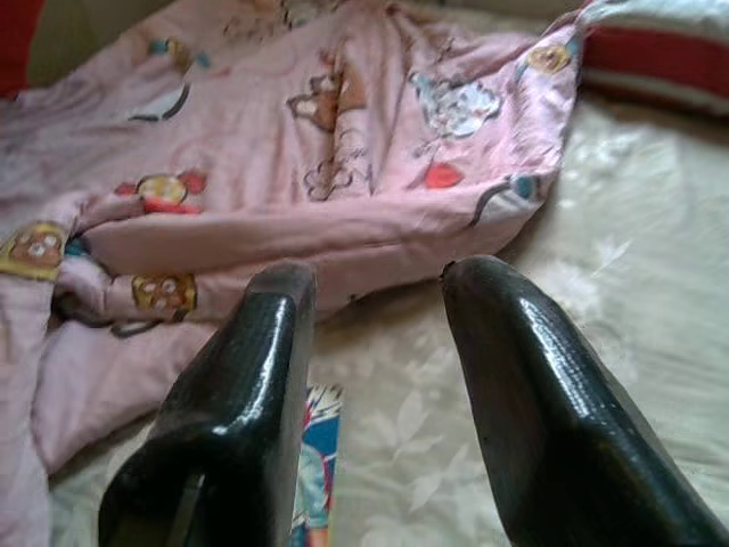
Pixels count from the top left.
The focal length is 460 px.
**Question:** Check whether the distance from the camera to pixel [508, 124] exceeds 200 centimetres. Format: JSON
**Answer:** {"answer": false}

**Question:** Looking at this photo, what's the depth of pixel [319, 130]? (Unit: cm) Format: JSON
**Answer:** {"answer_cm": 75.3}

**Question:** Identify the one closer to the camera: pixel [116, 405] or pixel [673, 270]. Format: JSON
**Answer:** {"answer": "pixel [116, 405]"}

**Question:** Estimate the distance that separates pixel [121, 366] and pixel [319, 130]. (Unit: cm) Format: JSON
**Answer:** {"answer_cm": 48.9}

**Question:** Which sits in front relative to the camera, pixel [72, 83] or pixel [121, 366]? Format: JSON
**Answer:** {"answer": "pixel [121, 366]"}

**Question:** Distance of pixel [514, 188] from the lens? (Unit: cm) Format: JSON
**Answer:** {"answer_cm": 55.5}

